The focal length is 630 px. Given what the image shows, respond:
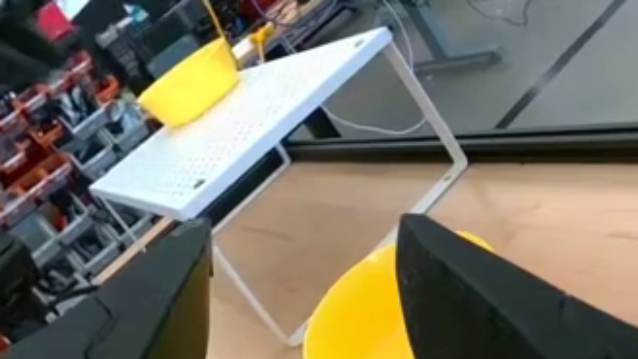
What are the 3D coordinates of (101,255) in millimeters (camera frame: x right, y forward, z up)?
(-836, 2347, -291)

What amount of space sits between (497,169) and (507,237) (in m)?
0.091

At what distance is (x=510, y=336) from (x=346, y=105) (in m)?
3.429

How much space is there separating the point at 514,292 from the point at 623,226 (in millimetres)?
334

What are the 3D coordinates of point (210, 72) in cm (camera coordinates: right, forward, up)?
(-11.5, 64.4, 11.2)

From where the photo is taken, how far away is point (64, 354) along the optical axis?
5.9cm

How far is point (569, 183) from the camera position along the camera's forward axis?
439 millimetres

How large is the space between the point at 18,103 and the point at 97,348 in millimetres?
2422

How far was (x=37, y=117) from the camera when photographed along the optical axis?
7.380 ft

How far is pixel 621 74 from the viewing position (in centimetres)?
237.6

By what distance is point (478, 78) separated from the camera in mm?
3111

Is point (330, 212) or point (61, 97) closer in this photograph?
point (330, 212)

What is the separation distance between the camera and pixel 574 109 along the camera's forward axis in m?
2.374

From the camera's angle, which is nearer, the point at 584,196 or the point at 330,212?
the point at 584,196

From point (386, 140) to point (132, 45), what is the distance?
208.4 centimetres

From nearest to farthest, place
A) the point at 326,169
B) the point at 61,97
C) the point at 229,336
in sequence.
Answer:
the point at 229,336 → the point at 326,169 → the point at 61,97

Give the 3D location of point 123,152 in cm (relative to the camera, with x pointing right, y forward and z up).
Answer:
(-74.7, 231.2, 10.2)

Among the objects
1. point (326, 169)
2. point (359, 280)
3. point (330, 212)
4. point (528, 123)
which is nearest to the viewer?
point (359, 280)

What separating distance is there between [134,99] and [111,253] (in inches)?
23.82

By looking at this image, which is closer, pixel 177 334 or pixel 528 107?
pixel 177 334

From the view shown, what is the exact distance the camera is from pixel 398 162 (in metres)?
0.622

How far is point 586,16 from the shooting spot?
2.977 meters

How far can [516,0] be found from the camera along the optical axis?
144.27 inches
